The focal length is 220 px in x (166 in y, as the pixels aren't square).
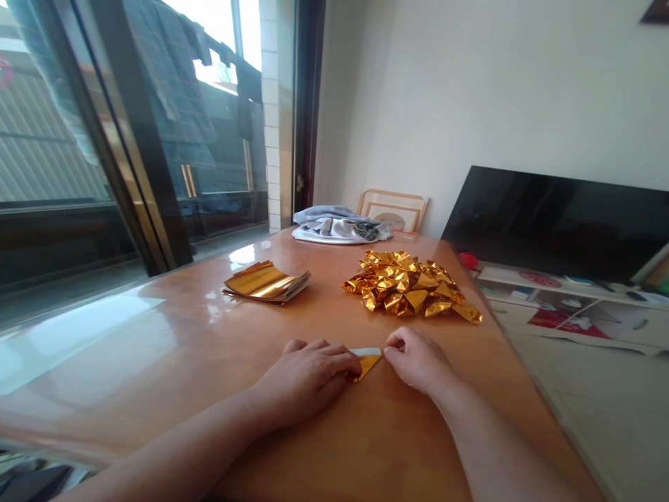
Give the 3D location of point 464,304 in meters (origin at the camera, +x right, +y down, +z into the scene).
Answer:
(0.293, 0.160, 0.453)

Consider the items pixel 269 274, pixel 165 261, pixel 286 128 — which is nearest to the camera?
pixel 269 274

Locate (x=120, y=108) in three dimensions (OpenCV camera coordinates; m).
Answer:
(-0.486, -0.440, 0.639)

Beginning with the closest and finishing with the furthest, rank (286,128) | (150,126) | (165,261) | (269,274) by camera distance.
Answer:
(269,274)
(150,126)
(165,261)
(286,128)

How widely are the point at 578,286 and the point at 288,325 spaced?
1.80 m

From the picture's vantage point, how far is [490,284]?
1.40 meters

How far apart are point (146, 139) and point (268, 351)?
2.511 ft

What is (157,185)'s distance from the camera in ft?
2.43

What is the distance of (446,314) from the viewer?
18.04 inches

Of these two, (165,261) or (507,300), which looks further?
(507,300)

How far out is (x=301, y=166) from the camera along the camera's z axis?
1.40 metres

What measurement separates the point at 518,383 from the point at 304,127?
1612 millimetres

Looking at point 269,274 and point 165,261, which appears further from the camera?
point 165,261

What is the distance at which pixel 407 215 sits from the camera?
1.56 meters

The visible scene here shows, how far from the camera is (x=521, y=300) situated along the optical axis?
4.253ft

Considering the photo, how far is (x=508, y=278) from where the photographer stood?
1.24 meters

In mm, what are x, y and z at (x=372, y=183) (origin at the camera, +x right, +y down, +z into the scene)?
(316, -708, 1774)

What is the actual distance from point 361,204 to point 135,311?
1.46 metres

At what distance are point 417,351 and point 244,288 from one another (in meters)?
0.39

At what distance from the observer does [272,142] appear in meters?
1.43

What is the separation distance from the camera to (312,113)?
1.29 m

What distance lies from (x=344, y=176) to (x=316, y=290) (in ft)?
4.83
